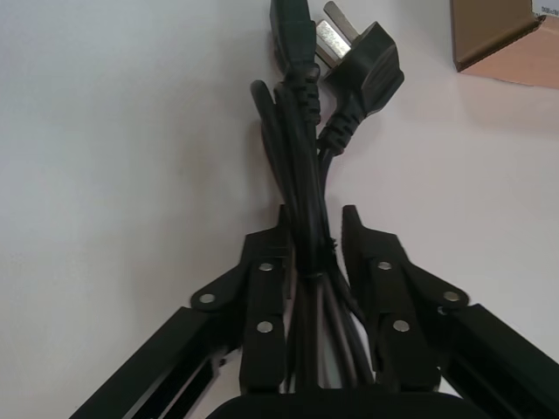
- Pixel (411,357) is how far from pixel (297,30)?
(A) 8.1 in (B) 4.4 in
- (B)
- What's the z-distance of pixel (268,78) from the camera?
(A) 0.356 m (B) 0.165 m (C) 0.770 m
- (B)
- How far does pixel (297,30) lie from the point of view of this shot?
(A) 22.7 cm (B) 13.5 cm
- (B)
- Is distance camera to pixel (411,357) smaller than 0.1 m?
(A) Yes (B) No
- (A)
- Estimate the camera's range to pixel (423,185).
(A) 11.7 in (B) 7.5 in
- (B)
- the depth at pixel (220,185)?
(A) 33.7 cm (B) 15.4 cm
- (B)
